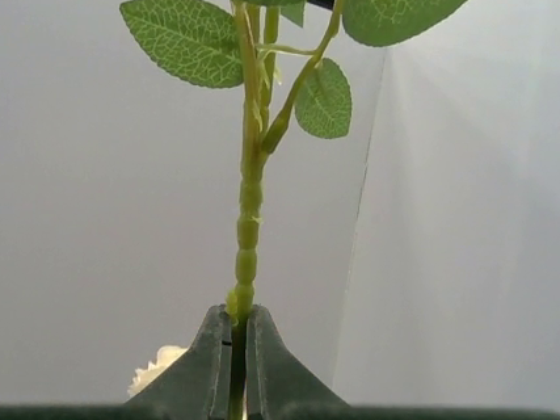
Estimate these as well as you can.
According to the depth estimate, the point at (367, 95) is 68.2 cm from the camera.
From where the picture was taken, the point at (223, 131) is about 59.4 cm away.
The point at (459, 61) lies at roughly 53.8 cm from the camera.
